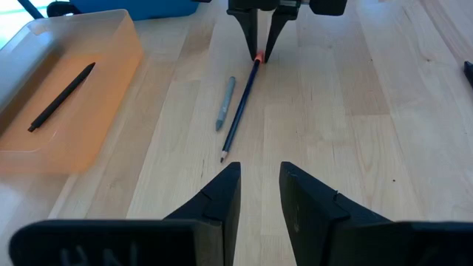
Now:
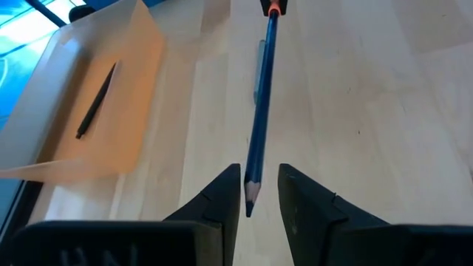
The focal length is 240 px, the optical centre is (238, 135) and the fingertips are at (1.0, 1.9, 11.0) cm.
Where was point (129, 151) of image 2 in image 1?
[86, 154]
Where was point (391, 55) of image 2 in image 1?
[331, 112]
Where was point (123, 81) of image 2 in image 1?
[96, 85]
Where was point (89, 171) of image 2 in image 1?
[37, 166]
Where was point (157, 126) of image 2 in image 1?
[120, 135]
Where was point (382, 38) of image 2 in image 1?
[327, 98]
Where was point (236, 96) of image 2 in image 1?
[201, 121]
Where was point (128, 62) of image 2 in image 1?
[104, 66]
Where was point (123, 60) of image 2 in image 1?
[99, 63]
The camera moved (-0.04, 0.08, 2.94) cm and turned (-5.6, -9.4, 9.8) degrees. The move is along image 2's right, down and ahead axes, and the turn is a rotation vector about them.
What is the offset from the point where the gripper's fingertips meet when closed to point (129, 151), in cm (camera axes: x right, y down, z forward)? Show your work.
In image 1: (86, 154)
Lens distortion: small, but the shift is too small to rely on once the turn is undone
Depth ≈ 28.3 cm
Right of the camera = (x − centre x) × depth ÷ focal length = (129 − 238) × 28.3 ÷ 240 = -12.9 cm
Down from the camera = (y − centre y) × depth ÷ focal length = (151 − 135) × 28.3 ÷ 240 = 1.9 cm
From the fingertips = (right, down, depth) − fingertips = (-12.9, 1.9, 28.3) − (1.0, 1.9, 11.0) = (-13.9, 0.0, 17.3) cm
If I closed now, would that point be between the fingertips? no
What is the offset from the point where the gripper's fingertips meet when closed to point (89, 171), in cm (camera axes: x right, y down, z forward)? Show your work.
In image 1: (37, 166)
Lens distortion: small, but the shift is too small to rely on once the turn is undone
Depth ≈ 28.6 cm
Right of the camera ≈ -17.9 cm
Down from the camera ≈ 4.4 cm
From the fingertips = (right, down, depth) − fingertips = (-17.9, 4.4, 28.6) − (1.0, 1.9, 11.0) = (-18.9, 2.5, 17.6) cm
If I closed now, would that point be between the fingertips? no
